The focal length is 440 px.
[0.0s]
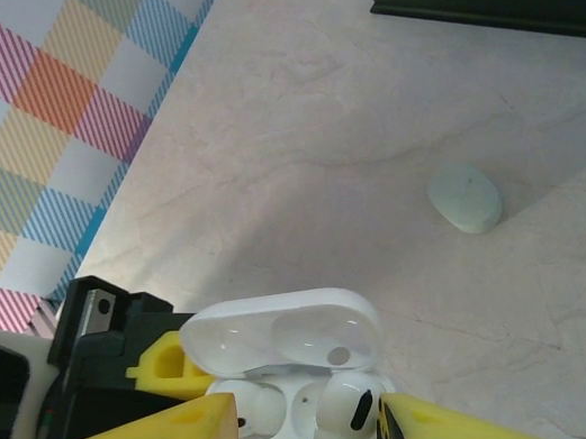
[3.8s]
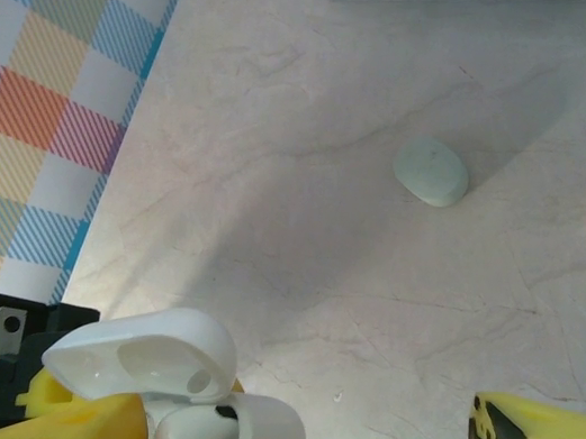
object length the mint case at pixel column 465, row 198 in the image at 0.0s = 2.4 inches
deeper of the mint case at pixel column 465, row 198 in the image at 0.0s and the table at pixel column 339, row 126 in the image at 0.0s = The table
